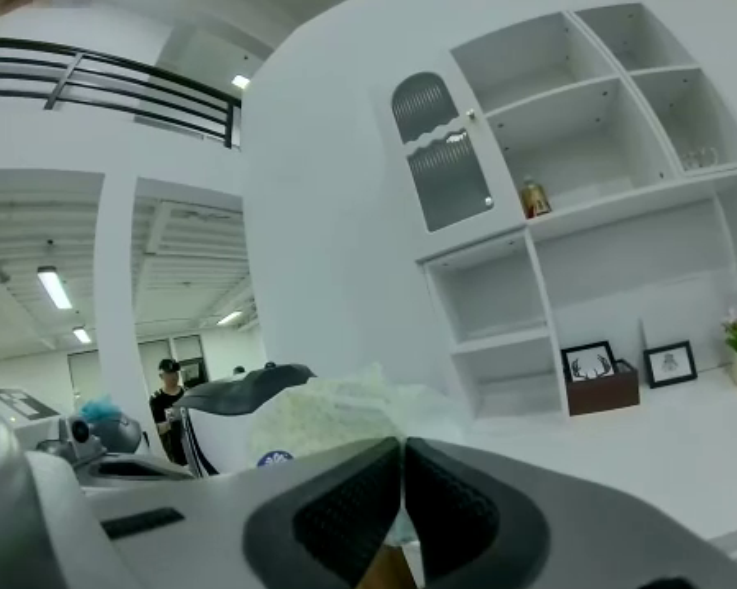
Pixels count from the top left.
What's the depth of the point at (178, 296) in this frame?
Roughly 3.87 m.
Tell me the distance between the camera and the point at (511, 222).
Roughly 0.51 m.
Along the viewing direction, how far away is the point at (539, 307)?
Roughly 0.66 m.
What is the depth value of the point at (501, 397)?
Roughly 0.71 m.
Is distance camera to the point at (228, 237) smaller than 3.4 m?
Yes.
